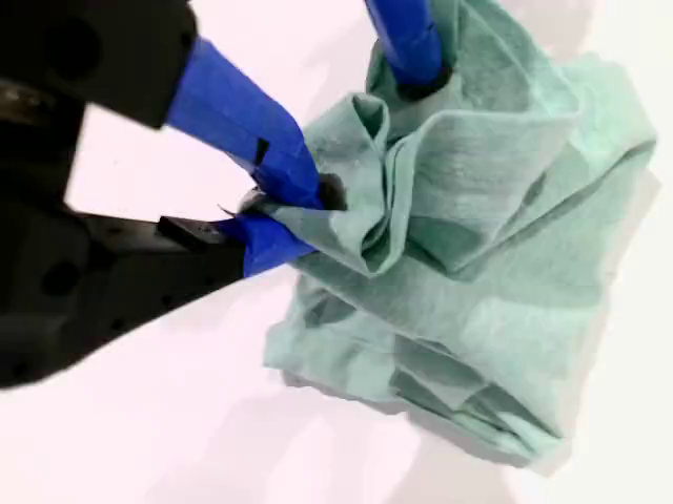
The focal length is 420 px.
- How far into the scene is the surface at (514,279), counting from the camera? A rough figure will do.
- 12 cm.
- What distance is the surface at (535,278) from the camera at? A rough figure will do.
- 12 cm.
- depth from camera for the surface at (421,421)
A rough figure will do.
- 15 cm.
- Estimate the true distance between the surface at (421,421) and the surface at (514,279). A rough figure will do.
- 6 cm.
